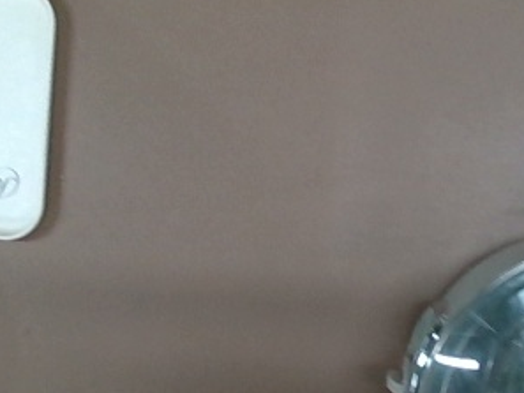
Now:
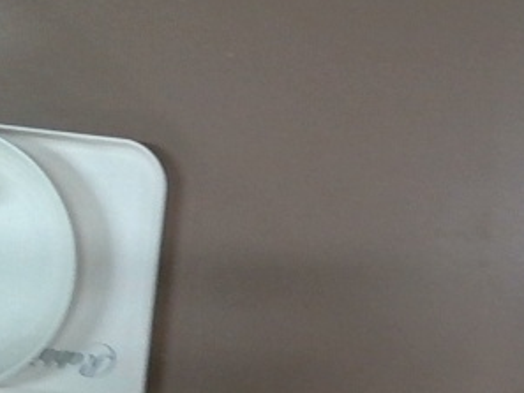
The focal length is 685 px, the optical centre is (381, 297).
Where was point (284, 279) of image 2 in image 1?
[159, 103]
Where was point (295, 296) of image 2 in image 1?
[169, 119]
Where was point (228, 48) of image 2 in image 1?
out of view
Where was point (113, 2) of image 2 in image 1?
out of view
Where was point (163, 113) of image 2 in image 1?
out of view
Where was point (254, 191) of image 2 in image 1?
[130, 24]
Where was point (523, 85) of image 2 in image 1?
out of view
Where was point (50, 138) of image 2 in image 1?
out of view
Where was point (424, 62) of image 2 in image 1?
out of view
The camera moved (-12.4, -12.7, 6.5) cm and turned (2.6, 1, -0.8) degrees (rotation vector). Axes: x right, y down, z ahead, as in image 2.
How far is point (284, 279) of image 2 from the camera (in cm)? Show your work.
Same point in image 1: (159, 103)
Lens distortion: small
Without the rotation = (159, 103) rotated by (-2.6, -1, 0.8) degrees = (151, 132)
Parallax in y = 132 - 279 = -147 px
Pixels from centre = 132 - 297 = -165 px
Depth = (focal length × move down - pixels from centre × move ahead) / parallax = (685 × (-12.7) - (-165) × 6.5) / (-147) = (-8699.5 - (-1072.5)) / (-147) = -7627 / (-147) = 51.9 cm
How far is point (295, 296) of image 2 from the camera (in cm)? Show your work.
Same point in image 1: (169, 119)
Lens distortion: small
Without the rotation = (169, 119) rotated by (-2.6, -1, 0.8) degrees = (160, 148)
Parallax in y = 148 - 296 = -148 px
Pixels from centre = 148 - 297 = -149 px
Depth = (focal length × move down - pixels from centre × move ahead) / parallax = (685 × (-12.7) - (-149) × 6.5) / (-148) = (-8699.5 - (-968.5)) / (-148) = -7731 / (-148) = 52.2 cm
